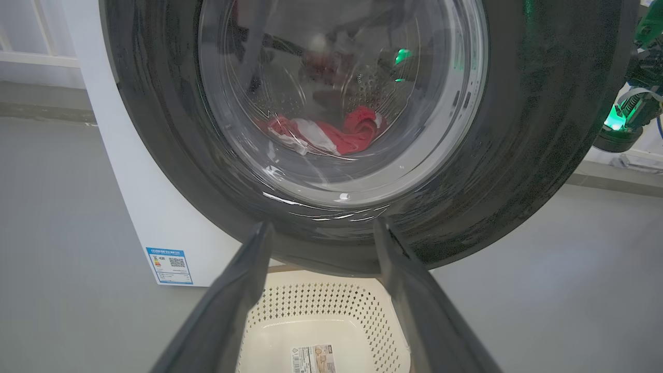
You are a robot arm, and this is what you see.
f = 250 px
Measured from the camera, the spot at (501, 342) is 53cm away.
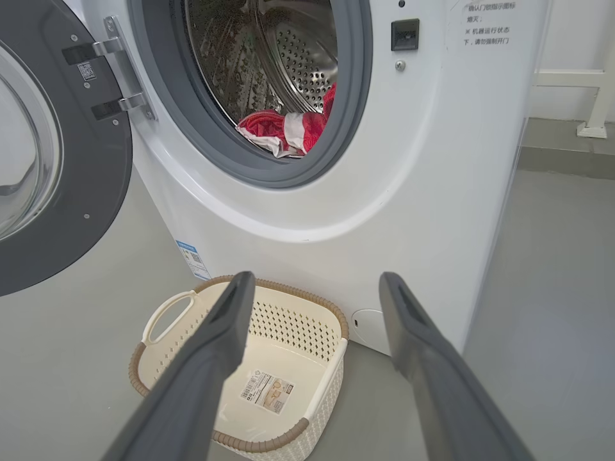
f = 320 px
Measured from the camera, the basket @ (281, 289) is 49cm away.
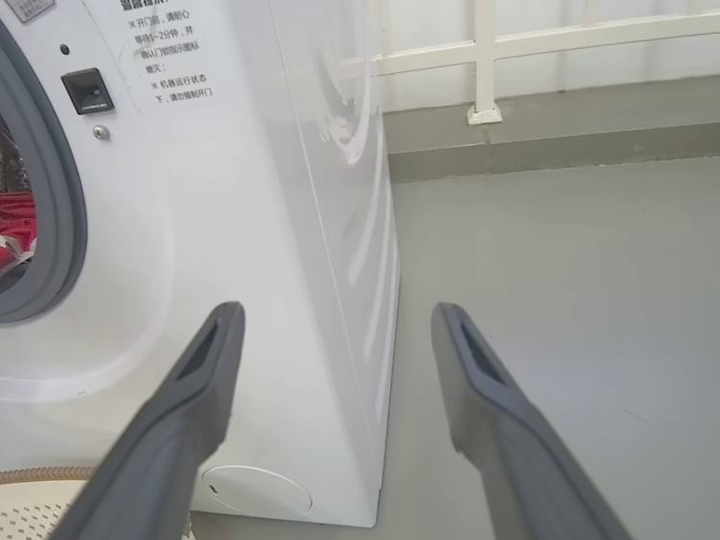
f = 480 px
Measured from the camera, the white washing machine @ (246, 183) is 23cm away.
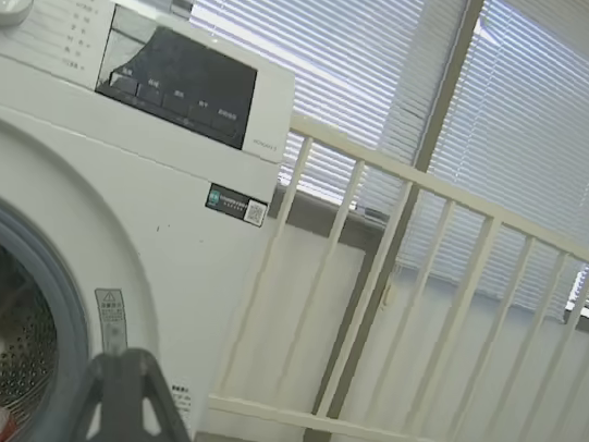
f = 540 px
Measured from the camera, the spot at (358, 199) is 164cm away.
